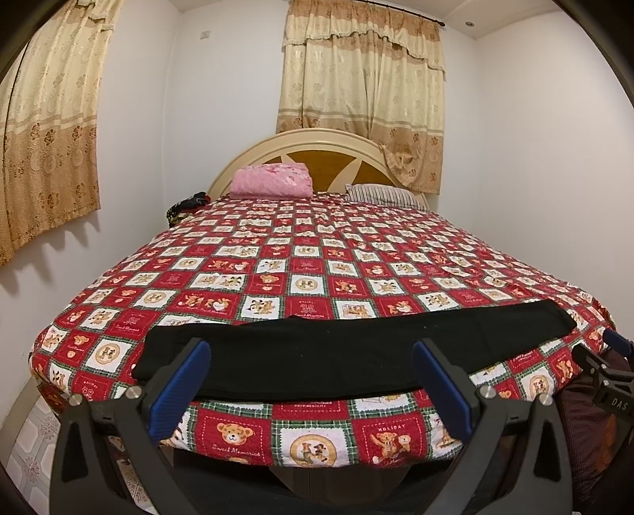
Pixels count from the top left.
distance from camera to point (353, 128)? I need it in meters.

1.795 m

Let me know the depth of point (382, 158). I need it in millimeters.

1822 mm

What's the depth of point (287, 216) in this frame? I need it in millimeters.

1150 mm

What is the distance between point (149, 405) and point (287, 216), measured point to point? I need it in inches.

44.6 in

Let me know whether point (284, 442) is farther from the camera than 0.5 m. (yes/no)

No

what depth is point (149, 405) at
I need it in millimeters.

61 mm

